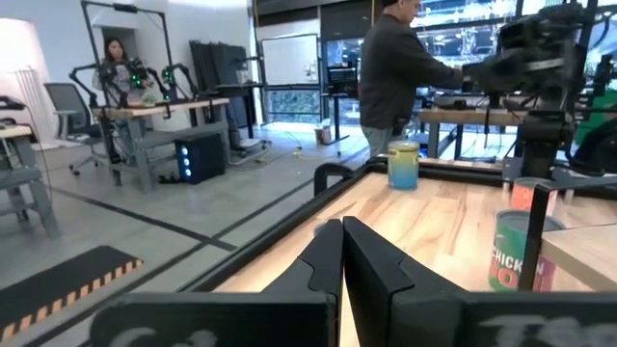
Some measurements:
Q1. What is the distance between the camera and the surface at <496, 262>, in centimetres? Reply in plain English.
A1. The surface at <496, 262> has a depth from the camera of 36.4 centimetres.

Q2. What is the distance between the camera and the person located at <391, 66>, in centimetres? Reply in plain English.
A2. The person located at <391, 66> has a depth from the camera of 146.5 centimetres.

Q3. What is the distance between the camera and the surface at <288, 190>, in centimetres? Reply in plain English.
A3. The surface at <288, 190> has a depth from the camera of 321.5 centimetres.

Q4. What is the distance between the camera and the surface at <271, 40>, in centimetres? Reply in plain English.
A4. The surface at <271, 40> has a depth from the camera of 545.4 centimetres.

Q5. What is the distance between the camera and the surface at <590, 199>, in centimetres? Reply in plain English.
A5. The surface at <590, 199> has a depth from the camera of 60.4 centimetres.

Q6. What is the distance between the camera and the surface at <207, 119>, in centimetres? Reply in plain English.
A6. The surface at <207, 119> has a depth from the camera of 408.7 centimetres.

